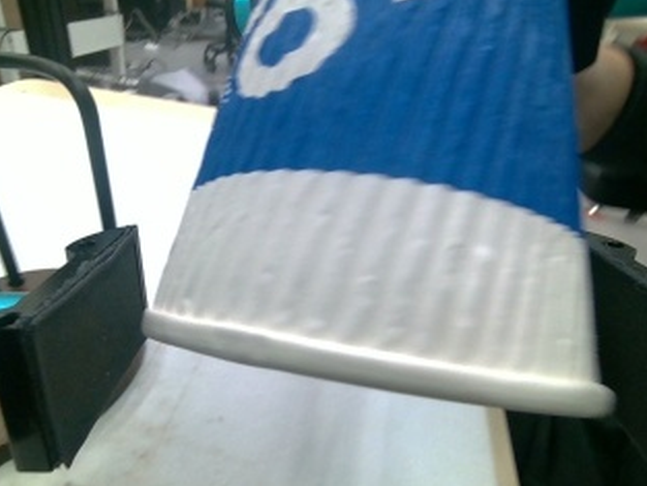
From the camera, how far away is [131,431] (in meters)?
0.187

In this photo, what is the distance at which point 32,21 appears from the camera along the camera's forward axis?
43.17 inches

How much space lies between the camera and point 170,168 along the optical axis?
392 mm

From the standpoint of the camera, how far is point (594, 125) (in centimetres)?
24.8

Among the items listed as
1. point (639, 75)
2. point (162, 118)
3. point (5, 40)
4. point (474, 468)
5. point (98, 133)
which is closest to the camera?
point (98, 133)

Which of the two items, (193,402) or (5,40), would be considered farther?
(5,40)

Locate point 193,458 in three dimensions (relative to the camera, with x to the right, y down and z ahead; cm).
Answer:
(-5.4, 8.8, 18.1)

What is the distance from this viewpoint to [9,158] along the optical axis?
372mm

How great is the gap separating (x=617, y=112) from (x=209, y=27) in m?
3.624

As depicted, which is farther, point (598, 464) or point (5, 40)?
point (5, 40)

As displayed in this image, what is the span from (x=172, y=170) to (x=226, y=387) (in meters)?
0.239

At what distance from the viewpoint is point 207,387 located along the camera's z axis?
0.211 metres

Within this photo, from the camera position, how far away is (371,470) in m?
0.189

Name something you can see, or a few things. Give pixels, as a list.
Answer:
- cup [399,220]

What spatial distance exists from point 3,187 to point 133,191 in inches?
3.85

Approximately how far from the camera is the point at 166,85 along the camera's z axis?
183.4cm

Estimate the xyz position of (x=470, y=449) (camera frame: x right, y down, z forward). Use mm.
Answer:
(65, 93, 204)

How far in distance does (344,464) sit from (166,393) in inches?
3.40
